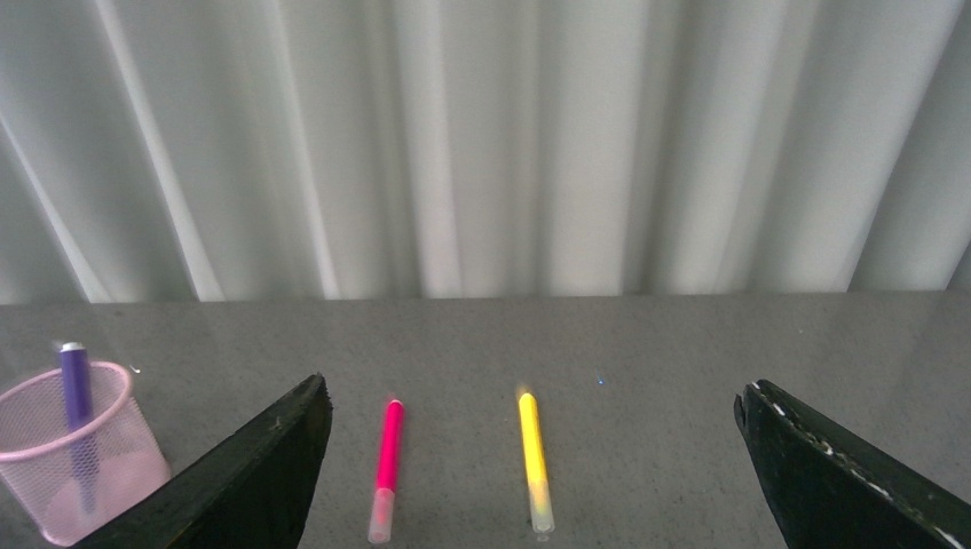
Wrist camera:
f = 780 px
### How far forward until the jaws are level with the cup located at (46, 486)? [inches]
~8.5 in

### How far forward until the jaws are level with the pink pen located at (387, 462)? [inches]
~11.4 in

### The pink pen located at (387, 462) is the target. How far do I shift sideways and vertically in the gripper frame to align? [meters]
0.072 m left / 0.277 m down

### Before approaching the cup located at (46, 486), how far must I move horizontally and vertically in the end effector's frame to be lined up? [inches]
9.3 in left / 8.8 in down

